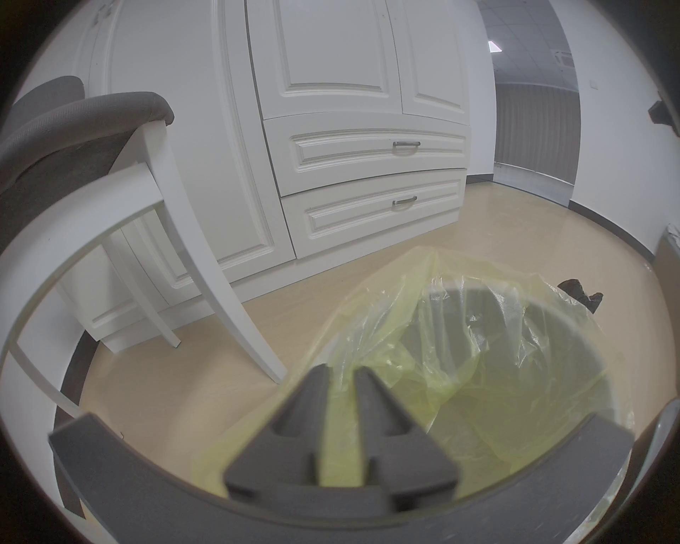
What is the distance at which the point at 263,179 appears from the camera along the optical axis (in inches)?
14.87

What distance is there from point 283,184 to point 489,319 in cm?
45.5

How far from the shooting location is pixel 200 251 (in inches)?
6.03

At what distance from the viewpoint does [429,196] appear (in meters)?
0.63

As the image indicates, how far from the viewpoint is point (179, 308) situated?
1.409ft

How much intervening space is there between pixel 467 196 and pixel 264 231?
4.735ft

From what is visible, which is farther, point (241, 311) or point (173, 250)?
point (173, 250)

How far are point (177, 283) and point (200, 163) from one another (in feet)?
1.02

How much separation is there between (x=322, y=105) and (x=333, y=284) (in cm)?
47.9

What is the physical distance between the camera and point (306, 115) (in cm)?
33.7

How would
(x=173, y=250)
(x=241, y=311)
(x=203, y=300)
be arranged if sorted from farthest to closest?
(x=203, y=300) → (x=173, y=250) → (x=241, y=311)

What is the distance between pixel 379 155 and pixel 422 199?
26.0cm

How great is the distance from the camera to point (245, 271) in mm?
472

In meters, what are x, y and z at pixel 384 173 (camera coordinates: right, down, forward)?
(0.133, -0.296, 0.498)

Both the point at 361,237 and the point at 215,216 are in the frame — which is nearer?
the point at 215,216

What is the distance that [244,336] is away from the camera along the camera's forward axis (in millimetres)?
213

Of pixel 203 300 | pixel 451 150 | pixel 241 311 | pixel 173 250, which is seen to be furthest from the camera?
pixel 451 150

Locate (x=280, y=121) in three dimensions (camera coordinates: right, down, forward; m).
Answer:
(-0.130, -0.332, 0.323)

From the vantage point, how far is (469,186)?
4.663 ft

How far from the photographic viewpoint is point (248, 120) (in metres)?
0.30

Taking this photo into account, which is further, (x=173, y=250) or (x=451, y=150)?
(x=451, y=150)

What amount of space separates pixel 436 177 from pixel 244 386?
2.824 ft

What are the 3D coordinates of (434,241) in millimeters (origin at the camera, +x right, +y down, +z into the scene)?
(376, -121, 672)
